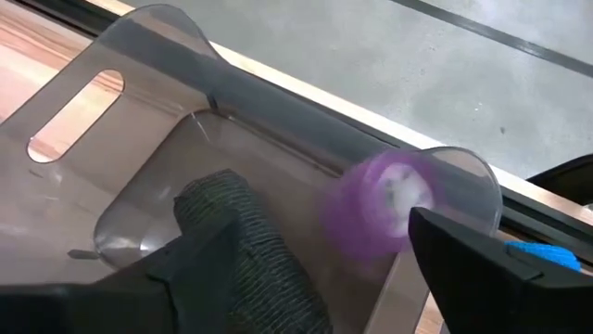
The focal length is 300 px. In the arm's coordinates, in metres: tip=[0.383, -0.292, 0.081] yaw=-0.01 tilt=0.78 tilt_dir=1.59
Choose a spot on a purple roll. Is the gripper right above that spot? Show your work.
Purple roll: at (374, 204)
Going straight down, the gripper lands at: (322, 254)
Offset right in the picture ≈ 0.024 m
Offset up in the picture ≈ 0.015 m
Picture right, in the arm's axes = (cos(yaw), sin(yaw)) = (cos(-0.01), sin(-0.01)) = (1.000, -0.010)
Picture up, in the arm's axes = (-sin(yaw), cos(yaw)) = (0.010, 1.000)
Move = offset right × picture right + offset up × picture up = 0.024 × (1.000, -0.010) + 0.015 × (0.010, 1.000) = (0.024, 0.015) m
New position = tip + move = (0.383, -0.292) + (0.024, 0.015) = (0.407, -0.277) m
Distance to move = √(0.024² + 0.015²) = 0.028 m
Lined up (within 0.02 m)? 0.028 ≥ 0.02, so no
